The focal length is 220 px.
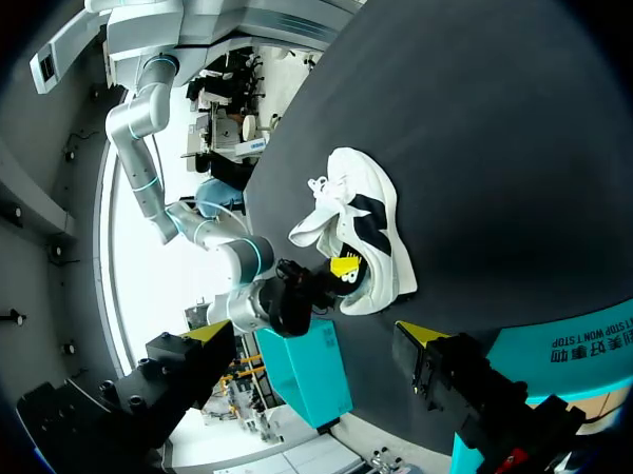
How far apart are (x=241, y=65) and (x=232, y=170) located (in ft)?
9.092

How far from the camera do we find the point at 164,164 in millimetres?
2886

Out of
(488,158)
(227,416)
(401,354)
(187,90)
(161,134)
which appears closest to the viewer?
(401,354)

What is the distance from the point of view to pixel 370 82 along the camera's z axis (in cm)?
33.8

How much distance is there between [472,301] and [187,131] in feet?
14.264

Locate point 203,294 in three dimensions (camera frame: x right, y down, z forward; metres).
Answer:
(-1.602, 0.807, 2.786)

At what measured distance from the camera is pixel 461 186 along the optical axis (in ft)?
0.799

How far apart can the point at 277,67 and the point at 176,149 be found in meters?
2.119

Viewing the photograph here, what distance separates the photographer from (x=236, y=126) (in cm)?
316.3

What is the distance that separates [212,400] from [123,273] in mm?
2295

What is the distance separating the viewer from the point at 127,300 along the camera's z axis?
7.296ft

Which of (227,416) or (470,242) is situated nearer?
(470,242)

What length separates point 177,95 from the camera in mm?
3167

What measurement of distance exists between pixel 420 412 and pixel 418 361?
0.426 m

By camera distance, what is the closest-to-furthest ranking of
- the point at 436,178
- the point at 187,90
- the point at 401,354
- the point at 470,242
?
the point at 401,354 → the point at 470,242 → the point at 436,178 → the point at 187,90

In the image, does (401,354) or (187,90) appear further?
(187,90)

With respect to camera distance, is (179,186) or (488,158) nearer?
(488,158)

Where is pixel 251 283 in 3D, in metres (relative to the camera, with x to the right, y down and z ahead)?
(-0.126, 0.091, 0.413)

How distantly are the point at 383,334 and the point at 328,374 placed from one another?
222 mm

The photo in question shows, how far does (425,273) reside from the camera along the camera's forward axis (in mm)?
310

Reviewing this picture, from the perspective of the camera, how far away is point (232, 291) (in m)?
0.420

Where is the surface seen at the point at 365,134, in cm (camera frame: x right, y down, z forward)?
(9.2, -19.2, 37.8)

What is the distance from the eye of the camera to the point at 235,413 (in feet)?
7.984
